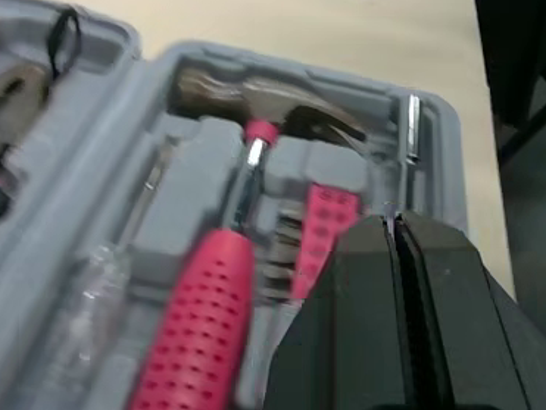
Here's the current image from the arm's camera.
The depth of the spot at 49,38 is 8 inches.
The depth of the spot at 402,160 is 8 inches.
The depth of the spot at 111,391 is 6 inches.
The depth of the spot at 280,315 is 6 inches.
